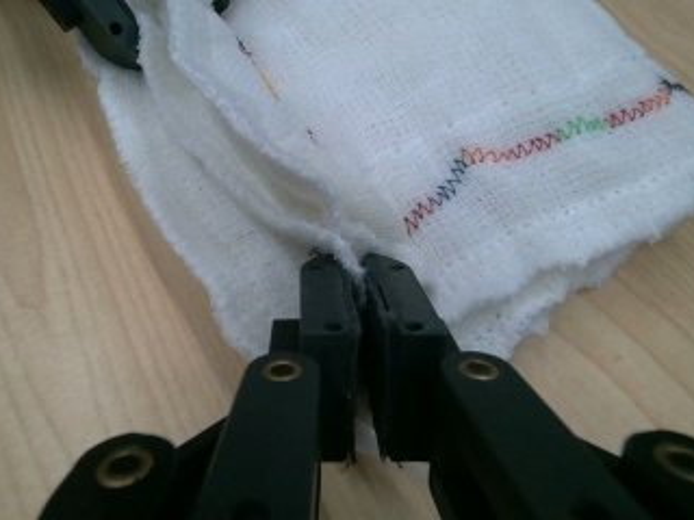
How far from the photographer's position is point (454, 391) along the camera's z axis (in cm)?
6.5

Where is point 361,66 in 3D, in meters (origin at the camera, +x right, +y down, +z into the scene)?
(0.003, -0.045, 0.110)

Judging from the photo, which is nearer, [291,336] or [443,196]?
[291,336]

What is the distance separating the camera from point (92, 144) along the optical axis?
128 mm

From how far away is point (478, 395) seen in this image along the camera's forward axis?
0.064 meters

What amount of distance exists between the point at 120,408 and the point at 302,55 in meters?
0.092

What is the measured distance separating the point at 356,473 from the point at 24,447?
71mm

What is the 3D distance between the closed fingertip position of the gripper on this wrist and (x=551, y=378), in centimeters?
5.5

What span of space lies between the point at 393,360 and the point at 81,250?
87 mm

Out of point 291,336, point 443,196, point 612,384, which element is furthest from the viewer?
point 612,384

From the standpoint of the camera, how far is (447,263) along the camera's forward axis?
0.320ft

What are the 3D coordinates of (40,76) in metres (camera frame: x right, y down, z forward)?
(-0.093, -0.055, 0.135)

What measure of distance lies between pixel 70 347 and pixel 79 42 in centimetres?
7.4

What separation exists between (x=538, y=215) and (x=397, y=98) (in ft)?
0.130

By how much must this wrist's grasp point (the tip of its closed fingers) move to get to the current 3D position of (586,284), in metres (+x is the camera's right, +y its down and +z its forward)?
(0.062, 0.000, 0.016)

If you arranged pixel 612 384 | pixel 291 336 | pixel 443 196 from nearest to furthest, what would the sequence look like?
pixel 291 336 < pixel 443 196 < pixel 612 384

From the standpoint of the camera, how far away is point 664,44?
0.182 metres

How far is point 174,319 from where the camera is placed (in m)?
0.111

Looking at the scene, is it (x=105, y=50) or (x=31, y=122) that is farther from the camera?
(x=31, y=122)

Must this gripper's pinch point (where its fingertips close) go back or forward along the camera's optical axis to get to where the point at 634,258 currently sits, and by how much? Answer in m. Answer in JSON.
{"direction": "forward", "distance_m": 0.026}

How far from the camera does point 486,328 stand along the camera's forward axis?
98 mm

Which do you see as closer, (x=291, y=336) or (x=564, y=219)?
(x=291, y=336)

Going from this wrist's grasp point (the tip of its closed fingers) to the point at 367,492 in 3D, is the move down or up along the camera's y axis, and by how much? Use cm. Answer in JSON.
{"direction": "down", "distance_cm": 4.4}

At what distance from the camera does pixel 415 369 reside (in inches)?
2.86

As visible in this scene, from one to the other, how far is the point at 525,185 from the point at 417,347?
50 mm

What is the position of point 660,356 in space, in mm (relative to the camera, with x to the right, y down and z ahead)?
(80, 25, 127)

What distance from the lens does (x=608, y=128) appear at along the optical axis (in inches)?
4.23
